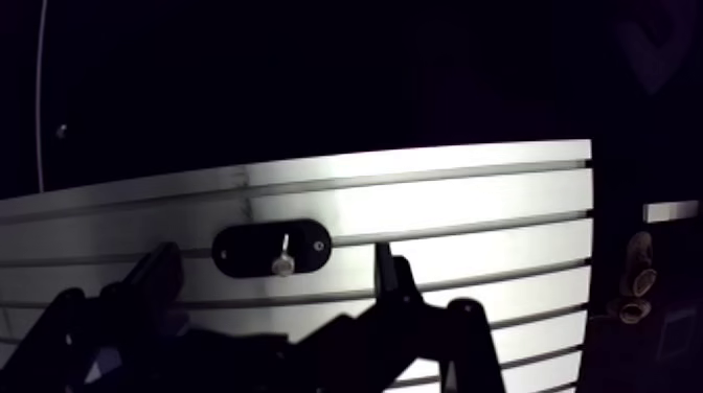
How far does the bolt @ (284, 258) sit from the spot at (427, 220)?

~12.8 centimeters

Say the depth of the oval holder @ (247, 251).

~32.9 centimeters

Please report the distance between the lens and the bolt @ (284, 258).

~29.3 centimeters

What is the distance between the camera and the spot at (104, 195)?

~33.2 centimeters

How far from the camera would you say the spot at (353, 292) is?

~35.4 centimeters

